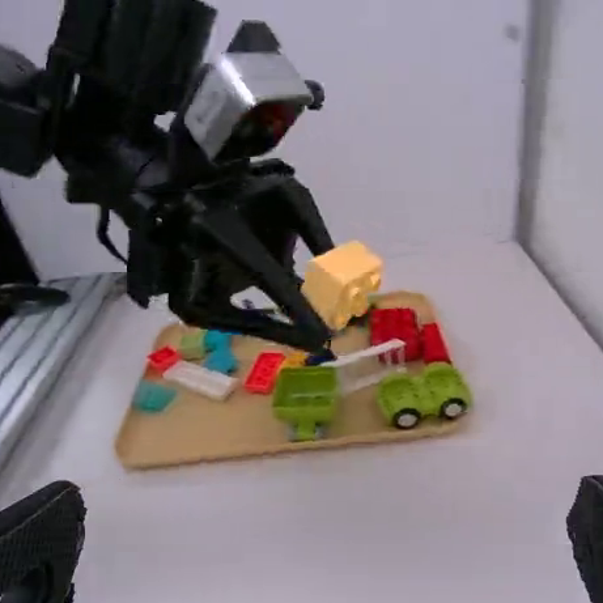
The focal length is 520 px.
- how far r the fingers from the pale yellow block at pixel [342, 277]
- 148 mm in a straight line.
